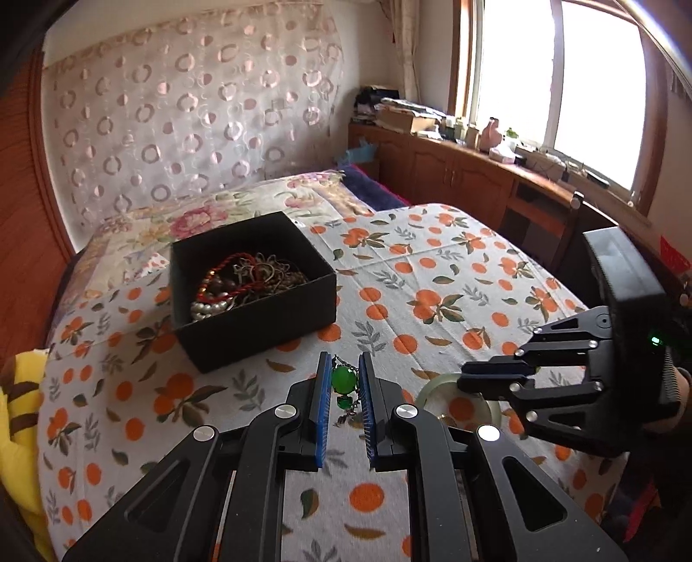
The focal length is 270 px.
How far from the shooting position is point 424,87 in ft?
5.169

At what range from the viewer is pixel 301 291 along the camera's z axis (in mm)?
189

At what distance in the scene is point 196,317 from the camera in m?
0.206

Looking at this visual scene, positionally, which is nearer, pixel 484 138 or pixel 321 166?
pixel 484 138

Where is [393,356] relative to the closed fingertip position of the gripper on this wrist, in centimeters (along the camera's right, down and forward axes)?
(3.9, 1.7, 8.1)

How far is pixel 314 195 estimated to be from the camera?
114.0 centimetres

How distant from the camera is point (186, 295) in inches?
8.71

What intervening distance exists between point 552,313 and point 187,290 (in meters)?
0.413

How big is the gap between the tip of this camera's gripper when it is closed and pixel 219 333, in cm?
9.9

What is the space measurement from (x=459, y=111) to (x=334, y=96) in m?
0.983

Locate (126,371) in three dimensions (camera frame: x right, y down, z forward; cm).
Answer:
(-20.5, 7.2, 17.8)

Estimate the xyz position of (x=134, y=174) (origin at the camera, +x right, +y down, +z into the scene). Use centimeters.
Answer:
(-151.9, -86.0, 132.0)

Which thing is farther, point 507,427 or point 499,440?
point 507,427

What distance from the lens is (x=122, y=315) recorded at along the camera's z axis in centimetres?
22.6

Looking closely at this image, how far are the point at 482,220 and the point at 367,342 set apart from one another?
4.440 ft

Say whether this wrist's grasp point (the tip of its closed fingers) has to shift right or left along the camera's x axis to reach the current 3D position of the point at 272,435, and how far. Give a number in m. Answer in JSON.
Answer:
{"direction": "left", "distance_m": 0.021}

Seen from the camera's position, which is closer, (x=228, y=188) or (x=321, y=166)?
(x=228, y=188)

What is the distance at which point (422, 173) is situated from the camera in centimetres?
152.9

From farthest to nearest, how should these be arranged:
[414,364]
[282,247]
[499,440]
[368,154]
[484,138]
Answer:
[368,154] > [484,138] > [282,247] > [414,364] > [499,440]

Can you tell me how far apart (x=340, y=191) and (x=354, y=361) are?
3.718 feet

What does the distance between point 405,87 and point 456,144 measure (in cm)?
74.6

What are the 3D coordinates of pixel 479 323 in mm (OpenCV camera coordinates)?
(134, 29, 241)

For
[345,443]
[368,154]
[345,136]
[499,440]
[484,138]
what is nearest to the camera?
[499,440]

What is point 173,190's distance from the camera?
157.6cm

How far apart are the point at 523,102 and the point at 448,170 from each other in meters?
0.797

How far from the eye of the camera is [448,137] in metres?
1.512

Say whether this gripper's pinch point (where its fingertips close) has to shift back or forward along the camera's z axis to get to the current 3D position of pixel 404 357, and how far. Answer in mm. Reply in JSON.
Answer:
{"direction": "forward", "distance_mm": 82}
